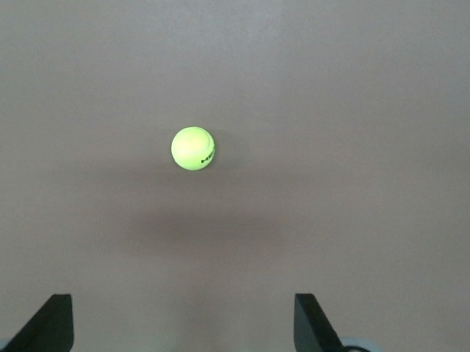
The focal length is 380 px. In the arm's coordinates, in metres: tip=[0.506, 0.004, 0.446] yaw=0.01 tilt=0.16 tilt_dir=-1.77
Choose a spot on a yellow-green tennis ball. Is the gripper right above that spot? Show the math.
Yellow-green tennis ball: pixel (193, 143)
Spot straight below the gripper: (211, 130)
Offset right in the image ~ -0.024 m
Offset up in the image ~ -0.009 m
Image right, in the arm's axes = (cos(yaw), sin(yaw)) = (cos(0.01), sin(0.01)) = (1.000, 0.010)
Image up, in the arm's axes = (-sin(yaw), cos(yaw)) = (-0.010, 1.000)
Move = offset right * image right + offset up * image up = -0.024 * (1.000, 0.010) + (-0.009) * (-0.010, 1.000) = (-0.024, -0.009) m
Target = tip + move = (0.506, 0.004) + (-0.024, -0.009) = (0.482, -0.005) m
Distance to move = sqrt((-0.024)**2 + (-0.009)**2) = 0.026 m
Lined up (within 0.02 m)? 0.026 >= 0.02, so no
